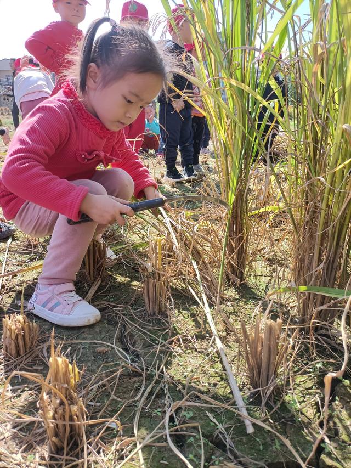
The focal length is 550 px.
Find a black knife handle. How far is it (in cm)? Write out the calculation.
Position in the image: (131, 205)
Endpoints: (67, 221), (165, 199)
Size in the image = √((165 - 67)² + (221 - 199)²) = 100 px
Real size ≈ 23.7 cm
Distance = focal length · real size / size in the image = 550 · 23.7 / 100 = 130.3 cm
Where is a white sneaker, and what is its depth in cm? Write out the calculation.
Position in the image: (62, 306)
Endpoints: (32, 296), (100, 317)
Size in the image = √((100 - 32)² + (317 - 296)²) = 71 px
Real size ≈ 17.4 cm
Distance = focal length · real size / size in the image = 550 · 17.4 / 71 = 134.8 cm
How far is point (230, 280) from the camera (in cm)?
149.1
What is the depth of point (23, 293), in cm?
147.2
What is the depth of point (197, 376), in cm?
116.1
